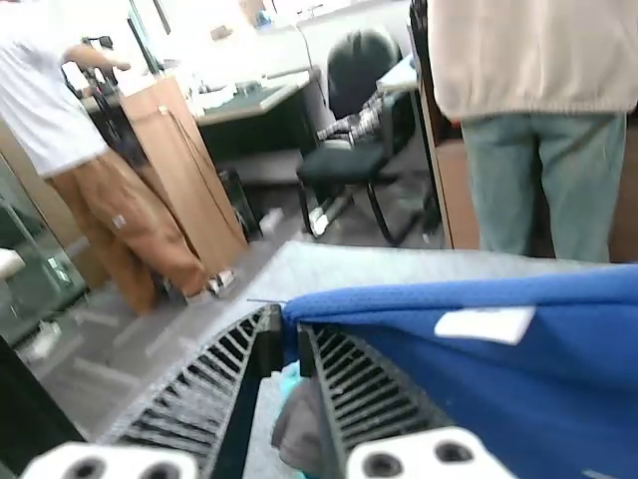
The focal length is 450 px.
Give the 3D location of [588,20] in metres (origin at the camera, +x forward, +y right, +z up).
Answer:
(0.774, 0.481, 0.368)

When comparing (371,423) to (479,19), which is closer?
(371,423)

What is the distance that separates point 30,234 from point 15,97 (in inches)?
43.41

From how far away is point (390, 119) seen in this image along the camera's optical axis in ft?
6.008

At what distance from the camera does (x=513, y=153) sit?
1.063 metres

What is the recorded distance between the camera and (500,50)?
0.906 metres

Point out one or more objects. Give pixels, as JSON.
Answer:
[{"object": "blue shirt", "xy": [478, 359]}]

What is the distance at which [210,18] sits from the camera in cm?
232.9

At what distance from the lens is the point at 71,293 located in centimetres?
251.4

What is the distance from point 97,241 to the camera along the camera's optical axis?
6.273 ft

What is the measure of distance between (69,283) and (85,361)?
2.155ft

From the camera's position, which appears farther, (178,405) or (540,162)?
(540,162)

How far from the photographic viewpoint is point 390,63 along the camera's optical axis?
1967mm

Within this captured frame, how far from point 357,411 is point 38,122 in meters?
1.775

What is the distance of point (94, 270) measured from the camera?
2.385 meters

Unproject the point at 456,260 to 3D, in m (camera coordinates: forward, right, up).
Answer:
(0.671, 0.220, -0.037)

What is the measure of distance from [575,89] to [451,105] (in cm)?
25.9

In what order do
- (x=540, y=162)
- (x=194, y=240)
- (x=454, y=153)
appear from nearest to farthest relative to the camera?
(x=540, y=162) → (x=454, y=153) → (x=194, y=240)
